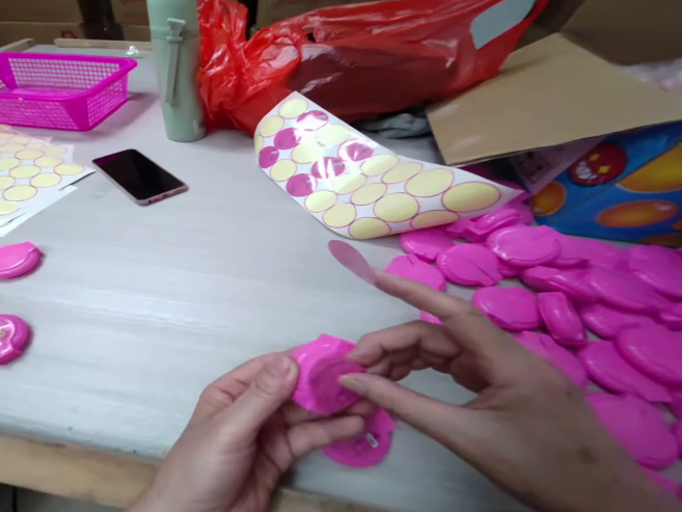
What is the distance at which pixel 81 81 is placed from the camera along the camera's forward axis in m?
0.523

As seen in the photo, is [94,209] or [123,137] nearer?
[94,209]

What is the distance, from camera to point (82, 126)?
16.71 inches

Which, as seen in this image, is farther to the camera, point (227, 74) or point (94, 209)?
point (227, 74)

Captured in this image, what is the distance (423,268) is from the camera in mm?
388

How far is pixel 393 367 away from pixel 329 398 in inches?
1.86

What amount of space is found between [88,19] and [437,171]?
1.655 metres

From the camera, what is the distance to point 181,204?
380 millimetres

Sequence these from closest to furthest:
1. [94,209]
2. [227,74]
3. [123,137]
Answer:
[94,209] → [227,74] → [123,137]

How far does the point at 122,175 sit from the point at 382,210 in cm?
46.1

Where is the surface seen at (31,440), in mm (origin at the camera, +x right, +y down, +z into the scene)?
(-200, 170, 176)

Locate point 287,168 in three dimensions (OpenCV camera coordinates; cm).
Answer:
(-6.8, -15.9, 44.3)

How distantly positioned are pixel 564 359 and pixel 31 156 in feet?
2.221

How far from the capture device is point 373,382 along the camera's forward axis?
0.204 metres

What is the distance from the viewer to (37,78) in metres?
0.481

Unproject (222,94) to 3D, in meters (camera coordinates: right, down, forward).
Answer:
(-0.149, -0.291, 0.399)

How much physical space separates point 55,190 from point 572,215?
0.625 metres

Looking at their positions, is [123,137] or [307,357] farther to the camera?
[123,137]

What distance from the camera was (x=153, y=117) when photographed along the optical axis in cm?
51.7

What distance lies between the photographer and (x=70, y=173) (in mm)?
352

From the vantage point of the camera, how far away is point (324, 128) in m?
0.439

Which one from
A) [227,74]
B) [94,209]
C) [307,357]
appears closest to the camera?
[307,357]

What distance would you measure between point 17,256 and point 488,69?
0.677 m
